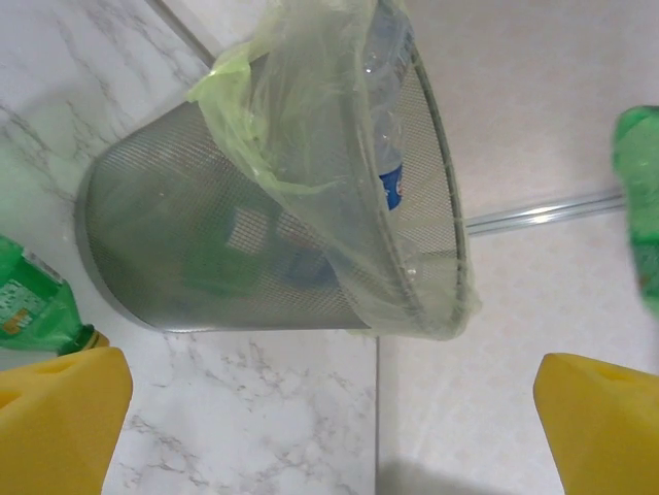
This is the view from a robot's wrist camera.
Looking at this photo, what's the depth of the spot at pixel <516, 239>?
89.1 cm
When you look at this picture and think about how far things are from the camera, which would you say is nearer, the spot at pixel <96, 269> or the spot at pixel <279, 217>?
the spot at pixel <279, 217>
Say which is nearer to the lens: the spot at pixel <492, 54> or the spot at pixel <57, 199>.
the spot at pixel <57, 199>
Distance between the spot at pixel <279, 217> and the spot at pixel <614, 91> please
59.2 cm
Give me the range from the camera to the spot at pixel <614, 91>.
57.5 cm
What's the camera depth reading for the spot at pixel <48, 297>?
26.6 cm
